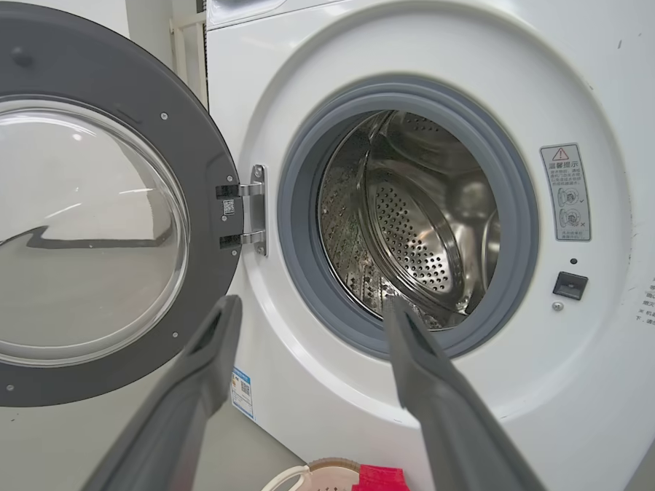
[request] What's the z-distance of pixel [485, 16] from the camera? No need to be exact.
[reply] 32 centimetres
[request] Is pixel [143, 421] less than 10 centimetres from the camera? Write 1 for yes and 0 for no.
[reply] 1
[request] From where the camera stands, is pixel [22, 176] or pixel [248, 205] closer?
[reply] pixel [22, 176]
[request] Between pixel [248, 205] and pixel [597, 312], what's the distance? No need to be exact.
[reply] 44 centimetres
[request] Checking: how far is pixel [597, 312] from my camera right now? No need to be exact.
[reply] 32 centimetres
